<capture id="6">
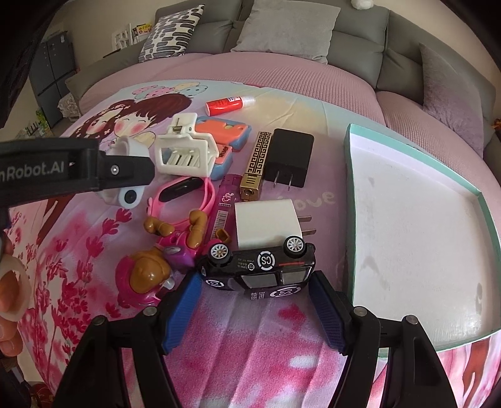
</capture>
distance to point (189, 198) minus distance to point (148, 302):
2.7 in
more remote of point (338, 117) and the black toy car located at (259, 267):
Point (338, 117)
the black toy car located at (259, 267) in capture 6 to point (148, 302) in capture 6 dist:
2.8 in
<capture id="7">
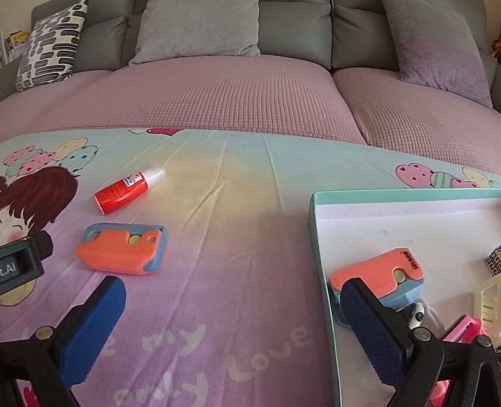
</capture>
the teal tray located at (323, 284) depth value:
5.9 in
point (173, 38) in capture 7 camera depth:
24.5 in
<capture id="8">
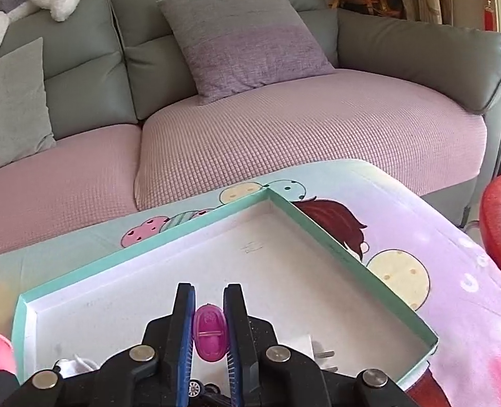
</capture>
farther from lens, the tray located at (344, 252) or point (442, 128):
Point (442, 128)
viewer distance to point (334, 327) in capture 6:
2.9 in
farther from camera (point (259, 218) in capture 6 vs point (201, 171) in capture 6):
Point (201, 171) in capture 6
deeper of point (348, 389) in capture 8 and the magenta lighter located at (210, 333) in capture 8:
The magenta lighter located at (210, 333) in capture 8
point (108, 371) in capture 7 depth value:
4.8 in
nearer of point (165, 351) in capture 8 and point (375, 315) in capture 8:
Point (165, 351) in capture 8
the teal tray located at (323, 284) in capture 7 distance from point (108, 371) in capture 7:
5.9 in
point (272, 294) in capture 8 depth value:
10.1 in
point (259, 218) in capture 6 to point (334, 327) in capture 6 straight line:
3.2 in
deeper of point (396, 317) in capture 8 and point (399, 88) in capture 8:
Point (399, 88) in capture 8
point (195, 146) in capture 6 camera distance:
5.4 in
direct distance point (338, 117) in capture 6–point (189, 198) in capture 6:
10.0 in
